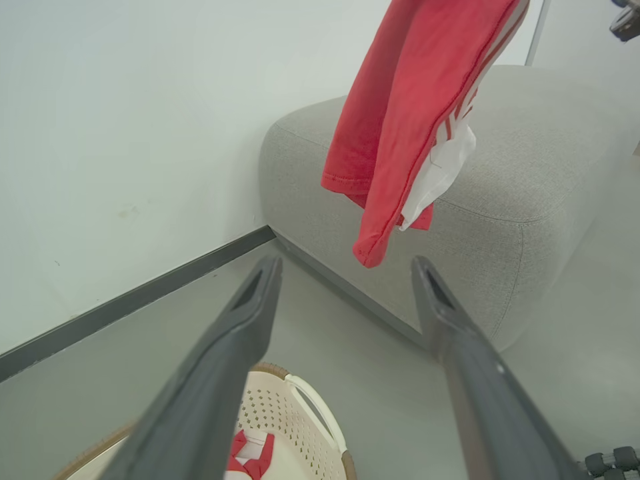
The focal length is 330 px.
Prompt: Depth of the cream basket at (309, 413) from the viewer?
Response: 14.7 in or so.

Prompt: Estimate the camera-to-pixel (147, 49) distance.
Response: Roughly 19.4 in from the viewpoint.

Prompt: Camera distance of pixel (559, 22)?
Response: I'd say 52.7 in.

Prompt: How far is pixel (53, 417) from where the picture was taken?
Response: Approximately 18.9 in.

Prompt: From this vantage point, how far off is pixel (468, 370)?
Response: The depth is 2.6 in.

